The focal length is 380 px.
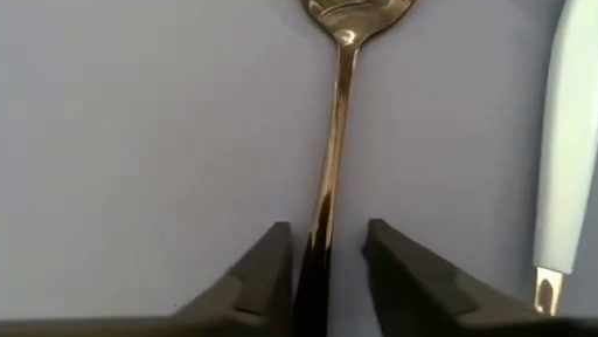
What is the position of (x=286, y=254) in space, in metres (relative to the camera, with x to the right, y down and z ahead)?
(-0.003, 0.019, 0.086)

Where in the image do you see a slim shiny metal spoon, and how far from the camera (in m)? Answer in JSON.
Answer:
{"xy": [338, 109], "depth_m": 0.104}

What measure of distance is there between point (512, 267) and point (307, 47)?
3.13 inches

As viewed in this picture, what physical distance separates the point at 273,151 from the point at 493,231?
60mm

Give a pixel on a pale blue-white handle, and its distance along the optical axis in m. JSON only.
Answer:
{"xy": [576, 109], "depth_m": 0.099}

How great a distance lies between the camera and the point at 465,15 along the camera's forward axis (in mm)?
111

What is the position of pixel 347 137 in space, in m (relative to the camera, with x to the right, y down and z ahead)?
(0.013, -0.008, 0.105)

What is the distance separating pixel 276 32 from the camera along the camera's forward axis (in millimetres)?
112

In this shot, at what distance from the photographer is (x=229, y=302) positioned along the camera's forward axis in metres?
0.063

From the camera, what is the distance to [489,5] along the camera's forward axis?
0.366ft

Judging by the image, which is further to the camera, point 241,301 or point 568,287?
point 568,287

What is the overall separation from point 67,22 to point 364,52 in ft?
0.299

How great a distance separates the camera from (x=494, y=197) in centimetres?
10.0

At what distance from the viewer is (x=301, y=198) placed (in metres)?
0.102

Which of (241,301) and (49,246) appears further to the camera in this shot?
(49,246)

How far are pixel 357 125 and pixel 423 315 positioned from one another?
0.054m

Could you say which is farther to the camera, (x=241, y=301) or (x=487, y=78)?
(x=487, y=78)

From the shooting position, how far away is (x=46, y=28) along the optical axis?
4.56 inches

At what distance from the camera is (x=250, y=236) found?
3.93 inches
